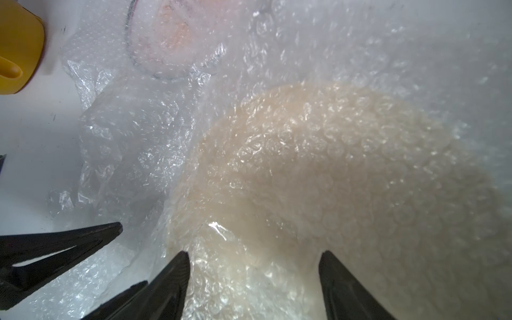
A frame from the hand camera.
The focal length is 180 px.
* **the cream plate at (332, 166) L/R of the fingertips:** right
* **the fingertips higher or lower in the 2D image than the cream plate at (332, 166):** lower
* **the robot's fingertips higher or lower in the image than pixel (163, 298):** higher
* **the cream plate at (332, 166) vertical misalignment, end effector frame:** 0.022 metres up
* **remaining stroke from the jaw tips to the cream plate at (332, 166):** 0.057 metres
